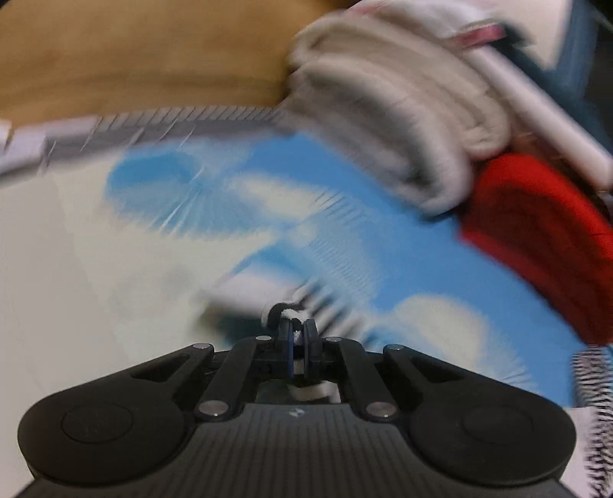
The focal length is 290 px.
**Question:** How far away does the spot at pixel column 414, row 206 sit from the point where this was shot?
**Answer:** 55.9cm

**Question:** Which is nearer in depth, the spot at pixel column 131, row 183 or the spot at pixel column 479, row 122?
**Answer:** the spot at pixel column 131, row 183

**Question:** Out of the spot at pixel column 207, row 467 and the spot at pixel column 361, row 147, which is closer in?
**Answer:** the spot at pixel column 207, row 467

